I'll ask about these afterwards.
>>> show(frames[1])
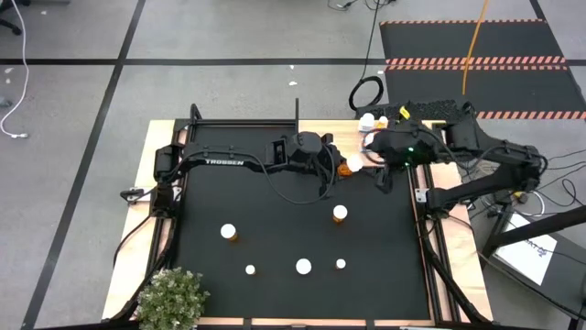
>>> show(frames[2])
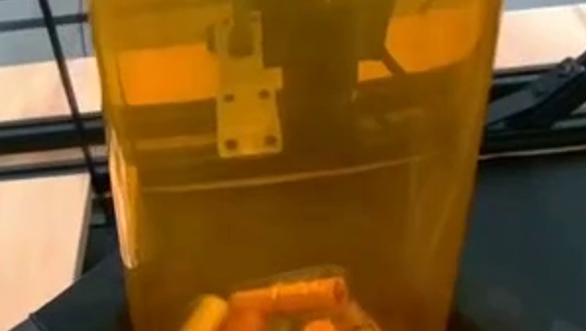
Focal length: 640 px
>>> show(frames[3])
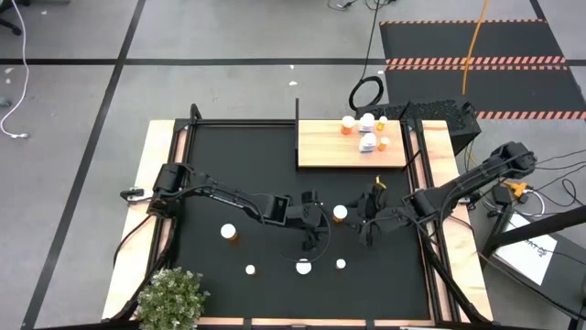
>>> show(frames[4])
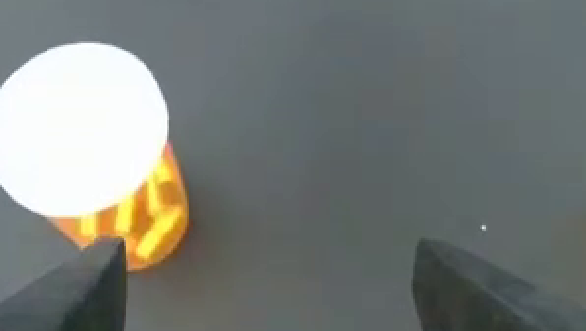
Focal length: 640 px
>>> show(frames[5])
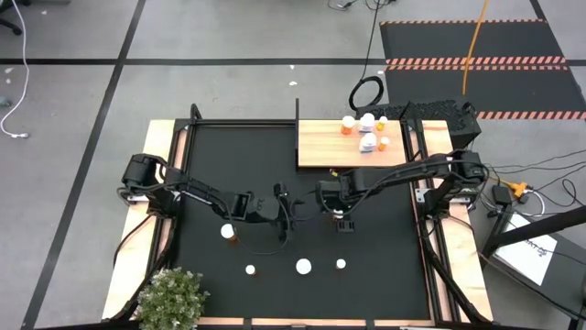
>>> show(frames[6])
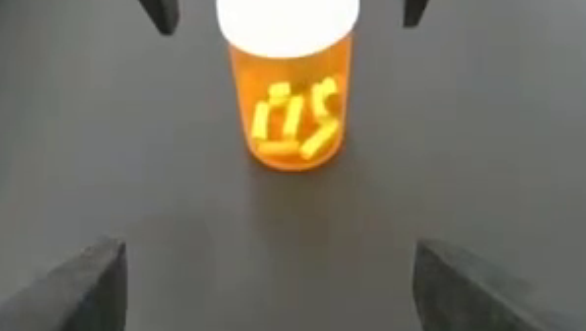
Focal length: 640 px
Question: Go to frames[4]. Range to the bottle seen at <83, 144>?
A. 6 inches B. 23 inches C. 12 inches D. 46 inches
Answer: A

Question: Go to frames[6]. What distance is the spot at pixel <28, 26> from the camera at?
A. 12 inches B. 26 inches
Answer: A

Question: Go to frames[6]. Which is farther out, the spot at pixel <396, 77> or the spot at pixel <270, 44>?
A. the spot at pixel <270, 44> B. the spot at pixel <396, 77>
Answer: B

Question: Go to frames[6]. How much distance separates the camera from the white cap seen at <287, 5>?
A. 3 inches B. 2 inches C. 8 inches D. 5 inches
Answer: C

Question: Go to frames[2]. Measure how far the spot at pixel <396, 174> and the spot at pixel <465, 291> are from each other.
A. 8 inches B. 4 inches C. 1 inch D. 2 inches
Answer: C

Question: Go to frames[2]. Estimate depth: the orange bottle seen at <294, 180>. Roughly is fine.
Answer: 3 inches.

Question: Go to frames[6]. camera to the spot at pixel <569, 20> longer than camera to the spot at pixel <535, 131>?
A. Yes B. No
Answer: A

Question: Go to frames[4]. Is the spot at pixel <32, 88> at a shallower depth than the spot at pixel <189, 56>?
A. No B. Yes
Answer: B

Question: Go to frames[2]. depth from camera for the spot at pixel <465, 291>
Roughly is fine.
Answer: 3 inches.

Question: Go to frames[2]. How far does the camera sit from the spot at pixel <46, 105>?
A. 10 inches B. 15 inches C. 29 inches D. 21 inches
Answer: D

